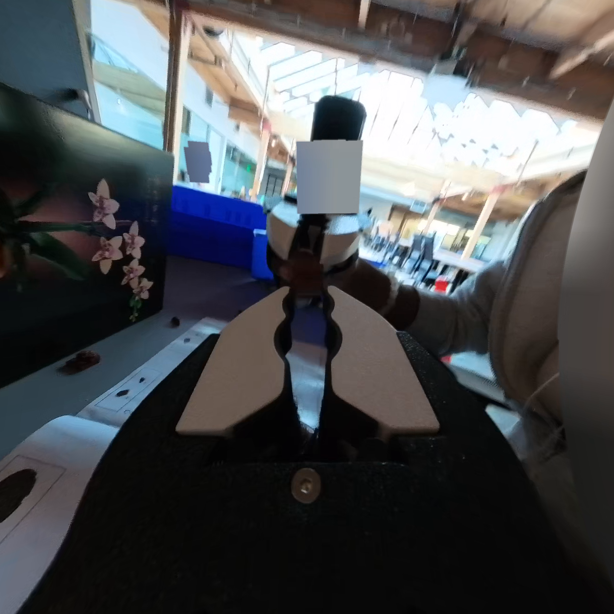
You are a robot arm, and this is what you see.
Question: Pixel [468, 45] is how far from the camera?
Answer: Maybe 318 centimeters.

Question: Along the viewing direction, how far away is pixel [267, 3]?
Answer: I'd estimate 322 centimeters.

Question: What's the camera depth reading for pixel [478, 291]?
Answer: About 34 centimeters.

